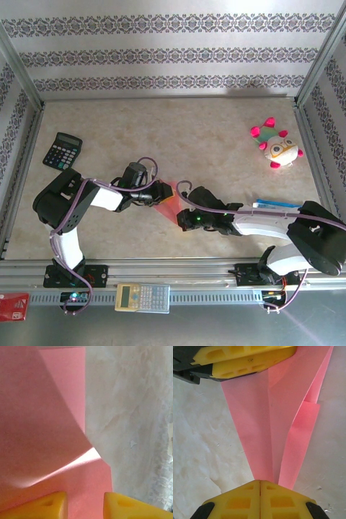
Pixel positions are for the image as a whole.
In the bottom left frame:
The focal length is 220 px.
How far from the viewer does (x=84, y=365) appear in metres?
0.102

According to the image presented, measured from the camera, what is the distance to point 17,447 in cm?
7.2

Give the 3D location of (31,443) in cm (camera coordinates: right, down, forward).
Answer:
(-1.9, 0.4, 7.6)

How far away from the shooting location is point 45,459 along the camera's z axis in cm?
8.3

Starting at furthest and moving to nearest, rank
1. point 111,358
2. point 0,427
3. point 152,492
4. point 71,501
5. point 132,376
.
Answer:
1. point 152,492
2. point 132,376
3. point 111,358
4. point 71,501
5. point 0,427

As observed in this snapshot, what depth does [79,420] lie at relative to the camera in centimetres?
10.8

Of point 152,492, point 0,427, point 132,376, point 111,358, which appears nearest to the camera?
point 0,427

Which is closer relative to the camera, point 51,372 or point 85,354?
point 51,372

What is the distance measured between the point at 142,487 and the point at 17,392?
195 mm

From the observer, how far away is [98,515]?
11.7 cm

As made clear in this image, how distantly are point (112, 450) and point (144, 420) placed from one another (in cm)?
6.2

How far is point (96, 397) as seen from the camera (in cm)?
11.8

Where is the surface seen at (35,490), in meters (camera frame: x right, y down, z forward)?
(-0.019, 0.021, 0.082)

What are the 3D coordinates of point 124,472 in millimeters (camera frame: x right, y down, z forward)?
(30, 32, 178)

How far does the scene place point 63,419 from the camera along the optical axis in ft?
0.286

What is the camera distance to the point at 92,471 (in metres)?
0.107

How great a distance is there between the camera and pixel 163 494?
35.2 cm

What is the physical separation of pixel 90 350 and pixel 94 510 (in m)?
0.079

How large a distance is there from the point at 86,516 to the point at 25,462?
0.162ft

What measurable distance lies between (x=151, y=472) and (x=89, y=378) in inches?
7.04

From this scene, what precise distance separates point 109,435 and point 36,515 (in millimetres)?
80

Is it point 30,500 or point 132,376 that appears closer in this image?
point 30,500

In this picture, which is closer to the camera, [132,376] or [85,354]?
[85,354]
